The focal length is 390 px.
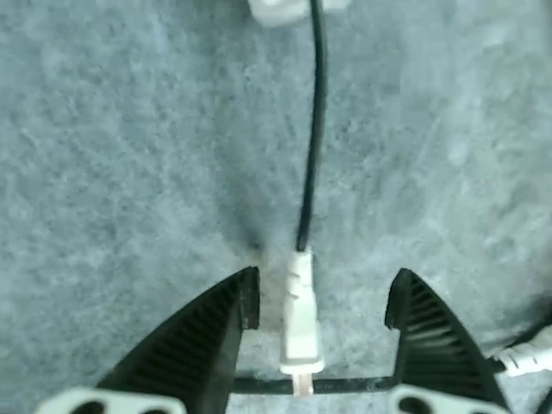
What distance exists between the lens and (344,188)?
0.131 meters

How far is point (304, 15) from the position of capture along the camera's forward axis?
11.4 cm

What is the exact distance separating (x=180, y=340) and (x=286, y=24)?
0.091 m

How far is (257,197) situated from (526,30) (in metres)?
0.106

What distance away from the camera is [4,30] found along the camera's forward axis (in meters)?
0.098

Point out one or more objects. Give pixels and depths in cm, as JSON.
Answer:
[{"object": "plug", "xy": [301, 331], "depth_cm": 12.3}]

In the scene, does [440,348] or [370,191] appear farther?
[370,191]

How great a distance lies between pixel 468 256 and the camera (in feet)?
0.485

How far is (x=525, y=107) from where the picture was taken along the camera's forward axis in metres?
0.138

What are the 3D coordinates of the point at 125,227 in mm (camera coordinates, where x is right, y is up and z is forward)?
(-49, -6, 119)

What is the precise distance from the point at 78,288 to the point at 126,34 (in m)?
0.076

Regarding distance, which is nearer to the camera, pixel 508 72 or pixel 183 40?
pixel 183 40

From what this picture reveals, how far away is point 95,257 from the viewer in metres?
0.119

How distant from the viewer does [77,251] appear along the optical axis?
118mm

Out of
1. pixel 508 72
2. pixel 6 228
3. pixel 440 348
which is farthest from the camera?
pixel 508 72

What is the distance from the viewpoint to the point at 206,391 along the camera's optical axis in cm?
8.1

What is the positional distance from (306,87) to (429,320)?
0.075 m

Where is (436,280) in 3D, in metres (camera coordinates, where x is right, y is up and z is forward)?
(0.057, -0.028, 0.147)
